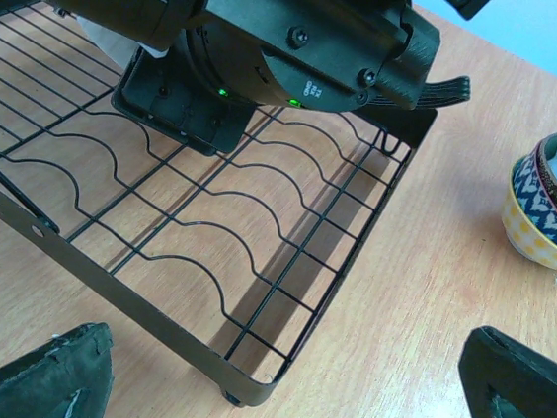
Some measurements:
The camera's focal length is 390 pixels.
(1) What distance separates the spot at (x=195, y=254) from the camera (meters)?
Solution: It's 0.288 m away.
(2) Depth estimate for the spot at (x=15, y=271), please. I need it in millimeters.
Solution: Approximately 257 mm.
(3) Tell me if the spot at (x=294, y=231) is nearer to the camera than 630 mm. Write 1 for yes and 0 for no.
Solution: 1
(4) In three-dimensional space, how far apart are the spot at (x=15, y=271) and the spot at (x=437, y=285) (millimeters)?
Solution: I'd say 312 mm.
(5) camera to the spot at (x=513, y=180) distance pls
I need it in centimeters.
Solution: 32.7 cm or so.
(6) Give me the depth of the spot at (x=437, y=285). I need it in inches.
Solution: Close to 12.4 in.
